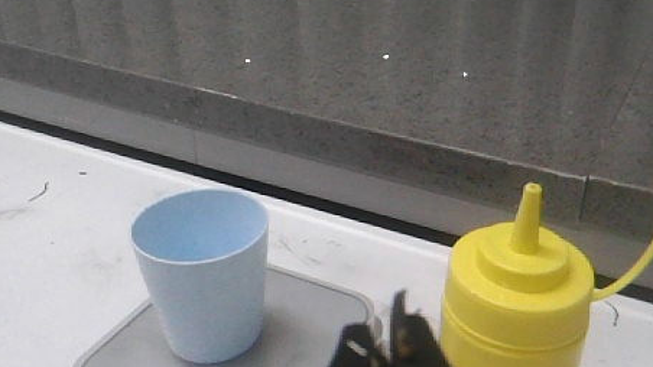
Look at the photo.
**Which side of centre would the cup appear on in a copy of this photo wrongly mirrored left-to-right twice, right or left?
a. right
b. left**
b. left

**Would the bottle seen at (517, 295) survive a crop that discards the right half of the image?
a. no
b. yes**
a. no

**In a depth visualization where nearer surfaces are drawn brighter, which would appear brighter, the bottle seen at (517, 295) or the cup?
a. the bottle
b. the cup**
a. the bottle

**Suppose the left side of the image were blacked out. Would the cup be hidden?
a. yes
b. no**
a. yes

**Towing the bottle seen at (517, 295) and the cup away from the lens together, is the bottle seen at (517, 295) the trailing one?
a. yes
b. no**
a. yes

